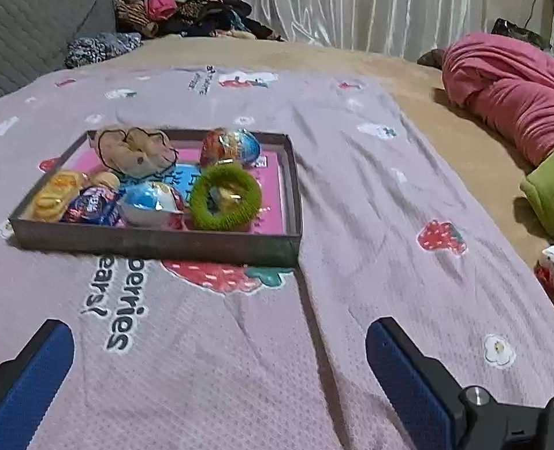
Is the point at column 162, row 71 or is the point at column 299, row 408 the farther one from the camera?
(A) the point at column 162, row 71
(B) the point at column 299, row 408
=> A
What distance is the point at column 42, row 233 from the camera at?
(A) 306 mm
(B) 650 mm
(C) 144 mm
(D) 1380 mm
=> A
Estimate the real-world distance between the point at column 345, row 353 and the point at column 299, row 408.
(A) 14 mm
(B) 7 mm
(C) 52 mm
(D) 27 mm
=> C
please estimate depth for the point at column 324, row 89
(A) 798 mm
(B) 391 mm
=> A
